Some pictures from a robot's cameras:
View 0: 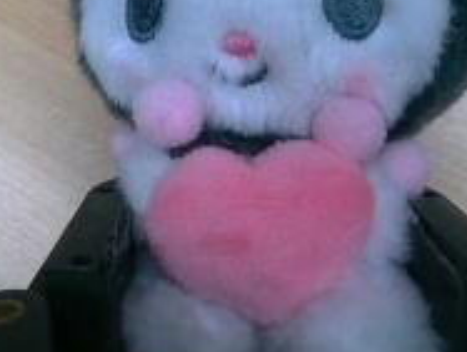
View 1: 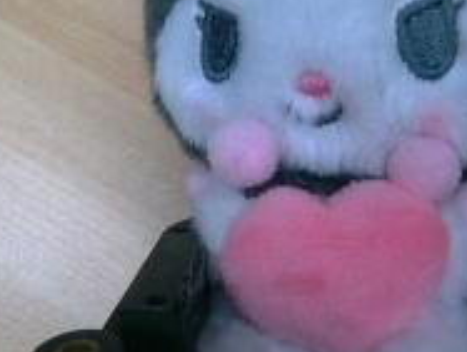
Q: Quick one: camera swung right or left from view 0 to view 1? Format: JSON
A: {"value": "left"}
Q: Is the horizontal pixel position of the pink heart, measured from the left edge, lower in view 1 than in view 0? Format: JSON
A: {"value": "no"}
